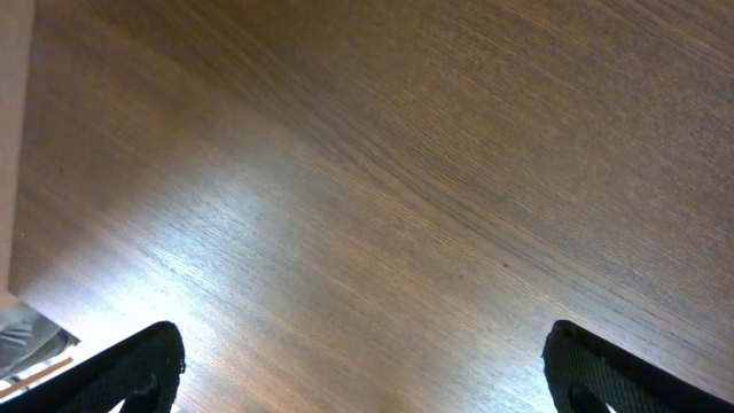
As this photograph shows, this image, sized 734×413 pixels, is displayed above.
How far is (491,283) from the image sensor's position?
0.972 ft

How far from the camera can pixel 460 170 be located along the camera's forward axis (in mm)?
275

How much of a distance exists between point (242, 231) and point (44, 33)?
0.833ft

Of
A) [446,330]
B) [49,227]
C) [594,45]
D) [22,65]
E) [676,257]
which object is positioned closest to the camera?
[594,45]

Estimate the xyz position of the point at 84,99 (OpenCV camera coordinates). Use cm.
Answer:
(-26.7, -10.2, 34.6)

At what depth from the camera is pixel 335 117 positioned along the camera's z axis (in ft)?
0.945

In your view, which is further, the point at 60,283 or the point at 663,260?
the point at 60,283

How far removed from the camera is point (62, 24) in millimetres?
328

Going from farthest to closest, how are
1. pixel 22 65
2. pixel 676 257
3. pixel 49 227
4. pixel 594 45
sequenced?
pixel 49 227 > pixel 22 65 > pixel 676 257 > pixel 594 45

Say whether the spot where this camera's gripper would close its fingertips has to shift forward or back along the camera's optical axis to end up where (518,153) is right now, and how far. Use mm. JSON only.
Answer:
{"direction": "forward", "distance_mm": 166}

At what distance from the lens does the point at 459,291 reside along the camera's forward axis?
30.5cm

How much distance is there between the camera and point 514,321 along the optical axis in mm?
301

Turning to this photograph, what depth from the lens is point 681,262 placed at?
0.839 ft

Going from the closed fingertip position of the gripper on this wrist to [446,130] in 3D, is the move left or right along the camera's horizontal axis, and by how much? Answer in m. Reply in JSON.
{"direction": "right", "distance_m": 0.058}

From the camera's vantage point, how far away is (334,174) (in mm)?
303

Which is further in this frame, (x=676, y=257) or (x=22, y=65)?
(x=22, y=65)

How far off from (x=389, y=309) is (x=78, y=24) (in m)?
0.370

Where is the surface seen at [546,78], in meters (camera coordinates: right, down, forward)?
(0.117, -0.085, 0.243)

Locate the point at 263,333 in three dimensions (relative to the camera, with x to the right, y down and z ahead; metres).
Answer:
(-0.106, 0.127, 0.376)

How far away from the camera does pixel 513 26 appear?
9.43 inches

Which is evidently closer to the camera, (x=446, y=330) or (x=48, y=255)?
(x=446, y=330)

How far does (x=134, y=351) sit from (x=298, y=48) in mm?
252

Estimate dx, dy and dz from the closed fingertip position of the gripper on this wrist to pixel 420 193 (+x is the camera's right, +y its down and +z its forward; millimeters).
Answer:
(41, -45, 194)

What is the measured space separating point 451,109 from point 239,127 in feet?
0.572

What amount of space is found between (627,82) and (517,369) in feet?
0.770

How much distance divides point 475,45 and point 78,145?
380 mm

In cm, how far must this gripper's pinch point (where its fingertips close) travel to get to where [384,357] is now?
27.2
